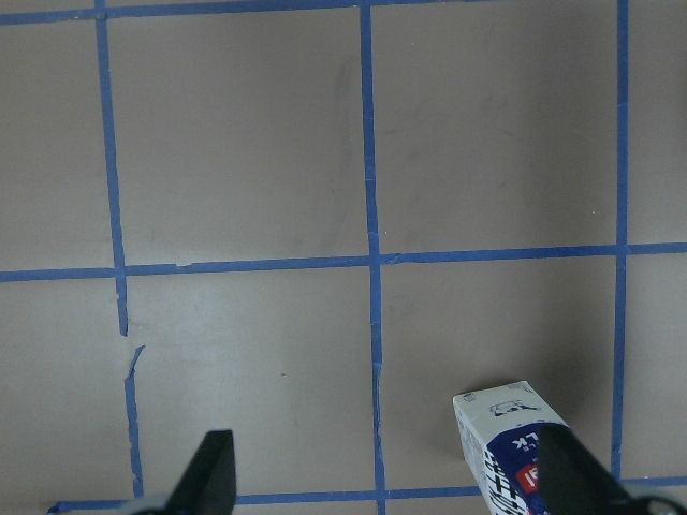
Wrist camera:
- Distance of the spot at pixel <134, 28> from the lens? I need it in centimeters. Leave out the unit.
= 45.5
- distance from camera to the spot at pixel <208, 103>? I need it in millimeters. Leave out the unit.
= 463
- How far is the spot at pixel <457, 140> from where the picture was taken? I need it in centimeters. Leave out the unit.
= 46.7
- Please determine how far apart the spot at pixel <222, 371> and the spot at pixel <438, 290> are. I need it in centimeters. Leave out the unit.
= 22.6
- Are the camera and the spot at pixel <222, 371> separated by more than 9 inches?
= yes
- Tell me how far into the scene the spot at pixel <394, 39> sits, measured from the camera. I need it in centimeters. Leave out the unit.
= 45.6
